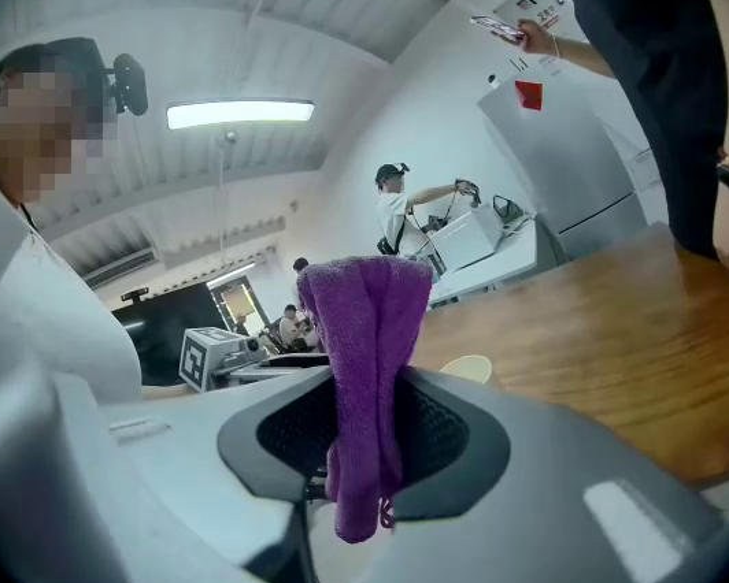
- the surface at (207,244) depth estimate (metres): 3.329
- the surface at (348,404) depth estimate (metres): 0.091
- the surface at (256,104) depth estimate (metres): 1.124
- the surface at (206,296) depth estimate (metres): 1.757
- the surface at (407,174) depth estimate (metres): 2.011
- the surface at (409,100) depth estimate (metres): 1.579
